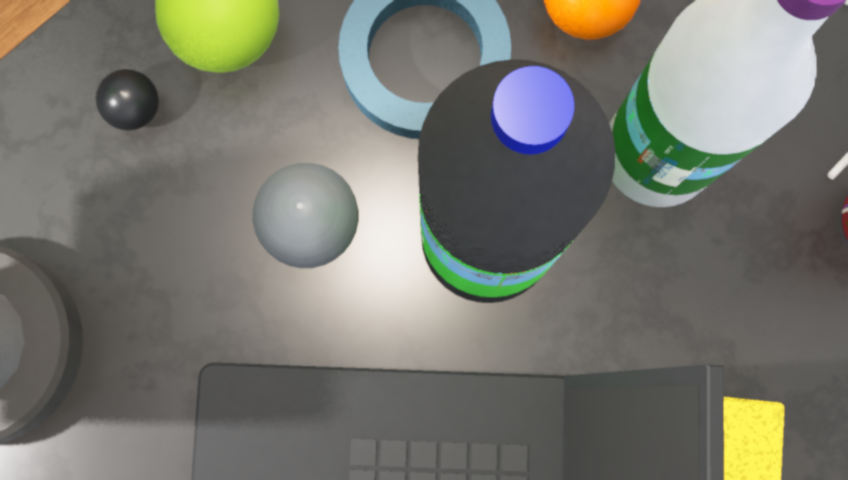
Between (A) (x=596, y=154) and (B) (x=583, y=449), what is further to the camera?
(B) (x=583, y=449)

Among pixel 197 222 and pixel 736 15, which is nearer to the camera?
pixel 736 15

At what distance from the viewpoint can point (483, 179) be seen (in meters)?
0.438

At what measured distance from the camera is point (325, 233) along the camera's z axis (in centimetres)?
64.6

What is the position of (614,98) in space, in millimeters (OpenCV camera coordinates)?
(128, -95, 720)

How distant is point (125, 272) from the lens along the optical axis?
2.305ft

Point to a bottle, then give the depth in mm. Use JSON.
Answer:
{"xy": [509, 176], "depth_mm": 429}

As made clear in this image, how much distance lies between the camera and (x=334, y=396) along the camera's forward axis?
2.224 ft

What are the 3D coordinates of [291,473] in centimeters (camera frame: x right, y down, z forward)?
(-8.3, 14.6, 67.0)

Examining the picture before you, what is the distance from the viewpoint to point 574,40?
28.58 inches

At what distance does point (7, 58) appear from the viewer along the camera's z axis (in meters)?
0.725

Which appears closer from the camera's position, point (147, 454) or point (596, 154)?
point (596, 154)

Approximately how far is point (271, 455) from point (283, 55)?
26.6 centimetres

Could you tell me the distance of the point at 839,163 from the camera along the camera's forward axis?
2.321 ft

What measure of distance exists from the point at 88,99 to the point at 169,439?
0.234 m

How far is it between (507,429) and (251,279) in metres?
0.192

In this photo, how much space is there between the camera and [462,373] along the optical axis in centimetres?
68.0

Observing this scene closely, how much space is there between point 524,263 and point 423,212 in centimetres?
6.2
